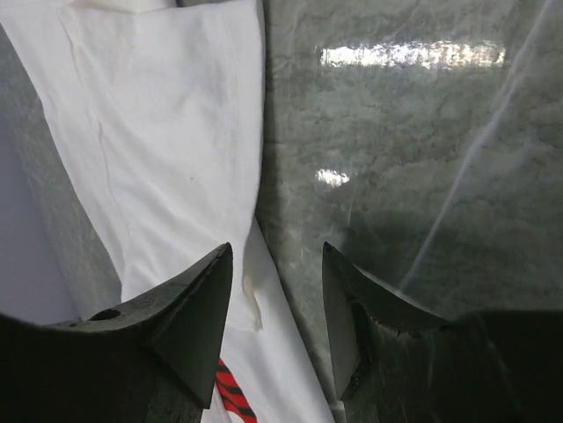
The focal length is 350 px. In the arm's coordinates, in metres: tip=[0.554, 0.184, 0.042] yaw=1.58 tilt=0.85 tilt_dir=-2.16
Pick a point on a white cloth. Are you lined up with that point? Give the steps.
White cloth: pixel (151, 94)
Spot straight below the gripper: (308, 235)
Offset right in the image ≈ -0.112 m
Offset up in the image ≈ 0.056 m
Image right, in the arm's axes = (cos(yaw), sin(yaw)) = (cos(1.58), sin(1.58)) = (-0.009, 1.000)
Image up, in the arm's axes = (-sin(yaw), cos(yaw)) = (-1.000, -0.009)
Move = offset right · image right + offset up · image up = -0.112 · (-0.009, 1.000) + 0.056 · (-1.000, -0.009) = (-0.055, -0.113) m
New position = tip + move = (0.554, 0.184) + (-0.055, -0.113) = (0.499, 0.071) m
Length of the move = √((-0.055)² + (-0.113)²) = 0.126 m
Lined up (within 0.02 m)? 0.126 ≥ 0.02, so no
